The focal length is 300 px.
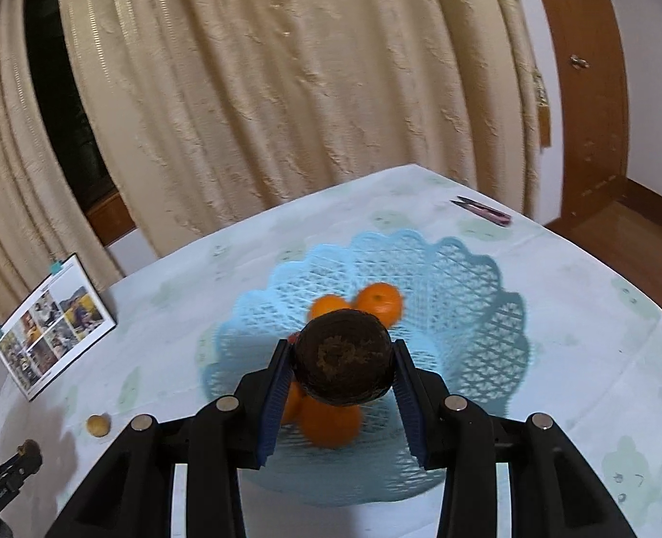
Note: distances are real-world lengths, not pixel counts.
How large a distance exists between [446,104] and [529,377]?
2.422ft

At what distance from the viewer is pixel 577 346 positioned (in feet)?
0.514

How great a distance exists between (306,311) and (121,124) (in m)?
0.644

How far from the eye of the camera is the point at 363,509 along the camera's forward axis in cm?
12.9

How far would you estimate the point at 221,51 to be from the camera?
43.7cm

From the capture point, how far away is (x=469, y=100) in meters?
0.679

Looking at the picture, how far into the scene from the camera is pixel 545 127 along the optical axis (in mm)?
842

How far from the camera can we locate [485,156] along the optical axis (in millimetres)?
747

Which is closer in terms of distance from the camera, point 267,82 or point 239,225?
point 239,225

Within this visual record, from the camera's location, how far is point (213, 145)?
632 mm

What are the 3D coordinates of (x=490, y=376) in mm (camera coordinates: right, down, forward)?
(92, 62, 145)

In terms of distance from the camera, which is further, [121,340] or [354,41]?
[354,41]

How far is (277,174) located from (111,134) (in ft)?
1.374

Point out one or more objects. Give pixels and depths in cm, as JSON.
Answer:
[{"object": "dark round fruit", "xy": [342, 361], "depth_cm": 10.4}, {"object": "blue basket", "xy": [477, 286], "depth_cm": 19.1}]

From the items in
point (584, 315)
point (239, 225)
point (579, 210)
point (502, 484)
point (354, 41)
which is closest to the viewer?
point (502, 484)

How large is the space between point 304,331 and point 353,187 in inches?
16.44

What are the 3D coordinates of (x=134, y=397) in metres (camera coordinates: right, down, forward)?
(-0.221, 0.141, 0.252)

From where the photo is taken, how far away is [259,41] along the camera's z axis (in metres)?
0.528
